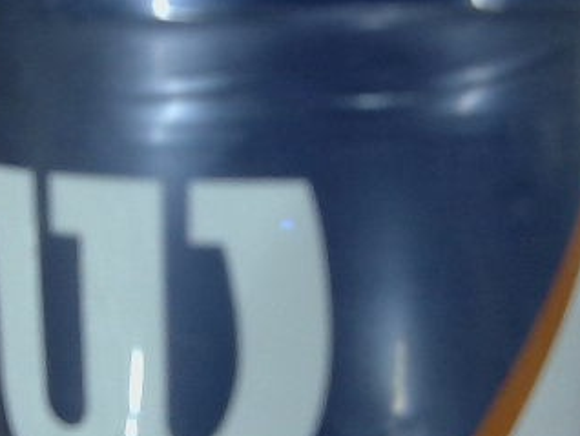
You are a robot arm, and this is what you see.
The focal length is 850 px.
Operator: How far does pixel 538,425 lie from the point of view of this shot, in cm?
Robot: Approximately 10.7 centimeters.
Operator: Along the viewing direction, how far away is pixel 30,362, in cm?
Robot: The camera is 9.9 centimeters from pixel 30,362.
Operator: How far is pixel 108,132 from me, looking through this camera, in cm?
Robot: 8.9 centimeters or so.
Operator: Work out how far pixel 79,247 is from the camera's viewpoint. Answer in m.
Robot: Its depth is about 0.092 meters.
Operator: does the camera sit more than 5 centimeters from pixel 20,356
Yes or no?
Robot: Yes.
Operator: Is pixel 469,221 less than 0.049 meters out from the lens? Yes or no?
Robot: No.
